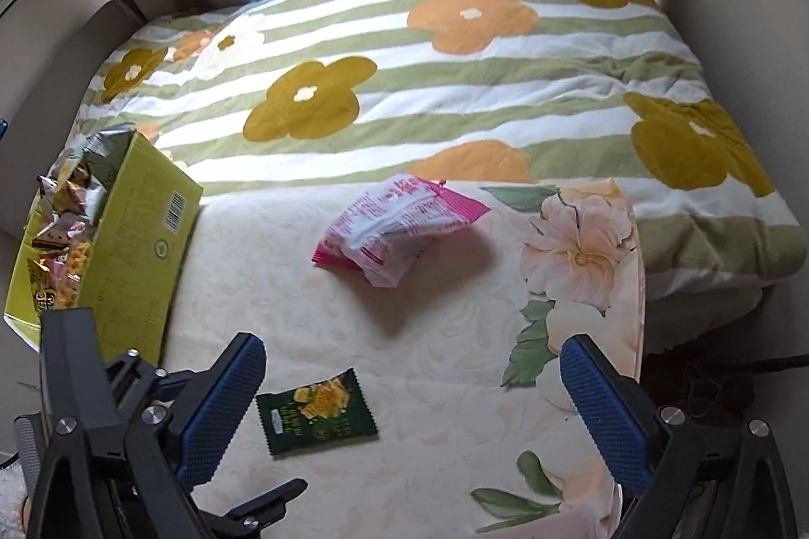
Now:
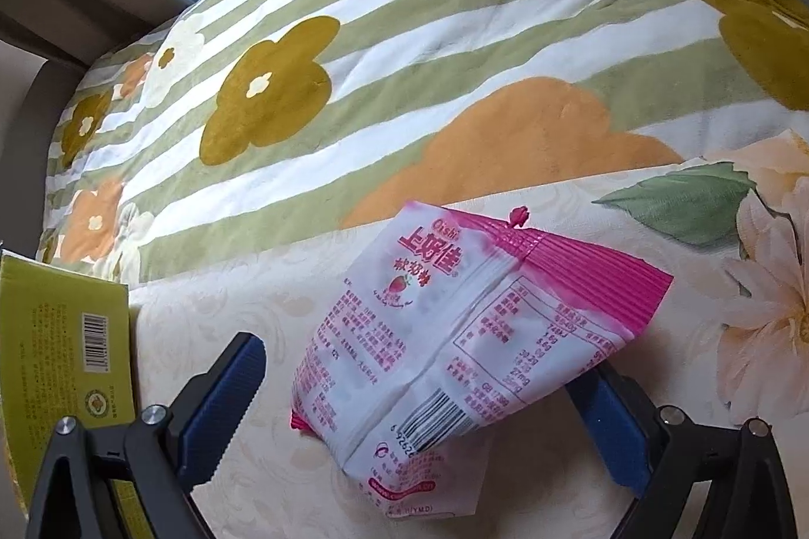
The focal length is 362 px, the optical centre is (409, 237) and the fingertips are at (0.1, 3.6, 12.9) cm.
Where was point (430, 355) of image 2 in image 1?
[396, 212]
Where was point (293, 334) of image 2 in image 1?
[327, 216]
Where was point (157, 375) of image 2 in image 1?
[212, 244]
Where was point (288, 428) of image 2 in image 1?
[308, 262]
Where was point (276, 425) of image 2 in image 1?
[300, 262]
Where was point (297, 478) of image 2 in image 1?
[301, 294]
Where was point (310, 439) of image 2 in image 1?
[321, 267]
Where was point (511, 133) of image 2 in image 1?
[465, 169]
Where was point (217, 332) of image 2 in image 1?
[275, 219]
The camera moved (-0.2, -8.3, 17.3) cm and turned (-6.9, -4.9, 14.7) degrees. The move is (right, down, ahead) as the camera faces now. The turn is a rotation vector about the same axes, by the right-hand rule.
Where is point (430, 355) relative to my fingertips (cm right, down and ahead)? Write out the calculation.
Same point in image 1: (396, 212)
Lens distortion: small
Without the rotation = (396, 212) rotated by (6.9, 4.9, -14.7) degrees = (415, 168)
Shift in y = 168 − 355 = -187 px
Pixels from centre = 168 − 237 = -69 px
Depth = (focal length × move down − pixels from centre × move ahead) / shift = (362 × (-8.3) − (-69) × 17.3) / (-187) = (-3004.6 − (-1193.7)) / (-187) = -1810.9 / (-187) = 9.7 cm
Right of the camera = (x − centre x) × depth / focal length = (430 − 409) × 9.7 / 362 = 0.6 cm
Down from the camera = (y − centre y) × depth / focal length = (355 − 237) × 9.7 / 362 = 3.2 cm
Offset = (right, down, depth) − fingertips = (0.6, 3.2, 9.7) − (0.1, 3.6, 12.9) = (0.5, -0.4, -3.2) cm
Between the fingers? maybe
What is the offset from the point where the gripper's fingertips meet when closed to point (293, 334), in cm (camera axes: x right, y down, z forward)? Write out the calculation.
Same point in image 1: (327, 216)
Lens distortion: small
Without the rotation = (327, 216) rotated by (6.9, 4.9, -14.7) degrees = (350, 191)
Shift in y = 191 − 334 = -143 px
Pixels from centre = 191 − 237 = -46 px
Depth = (focal length × move down − pixels from centre × move ahead) / shift = (362 × (-8.3) − (-46) × 17.3) / (-143) = (-3004.6 − (-795.8)) / (-143) = -2208.8 / (-143) = 15.4 cm
Right of the camera ≈ -5.3 cm
Down from the camera ≈ 4.4 cm
Offset = (right, down, depth) − fingertips = (-5.3, 4.4, 15.4) − (0.1, 3.6, 12.9) = (-5.4, 0.8, 2.5) cm
Between the fingers? no
